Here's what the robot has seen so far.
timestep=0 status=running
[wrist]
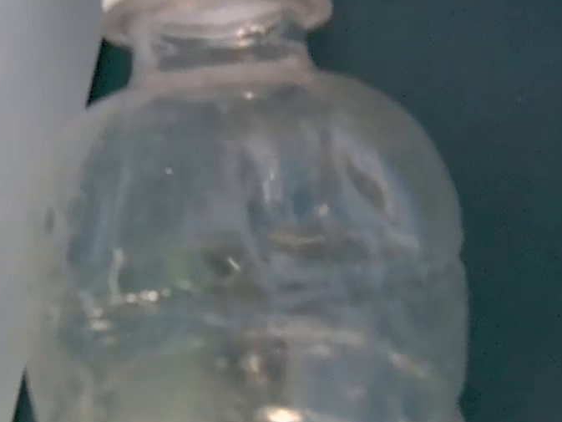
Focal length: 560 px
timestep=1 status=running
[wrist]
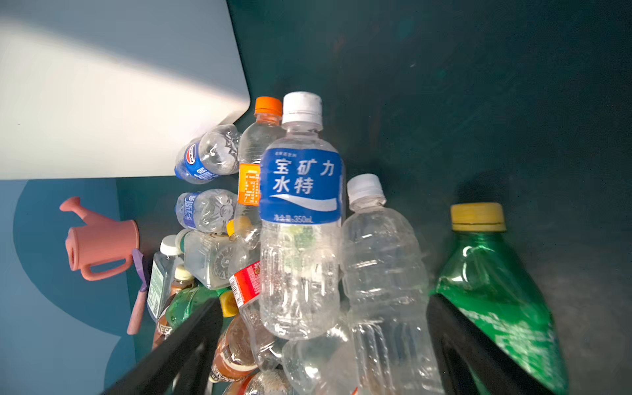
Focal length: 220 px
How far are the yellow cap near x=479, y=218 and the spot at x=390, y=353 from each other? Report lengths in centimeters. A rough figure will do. ~10 cm
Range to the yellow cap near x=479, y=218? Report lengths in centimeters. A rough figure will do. ~14 cm
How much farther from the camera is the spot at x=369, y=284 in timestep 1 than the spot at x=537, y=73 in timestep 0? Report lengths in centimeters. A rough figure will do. 4 cm
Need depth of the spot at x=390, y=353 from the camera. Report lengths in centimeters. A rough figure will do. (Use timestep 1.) ~13 cm
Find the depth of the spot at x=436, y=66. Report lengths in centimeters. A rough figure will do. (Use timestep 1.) ~18 cm
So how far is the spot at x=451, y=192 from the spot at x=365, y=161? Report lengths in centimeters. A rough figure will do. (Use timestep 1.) ~8 cm
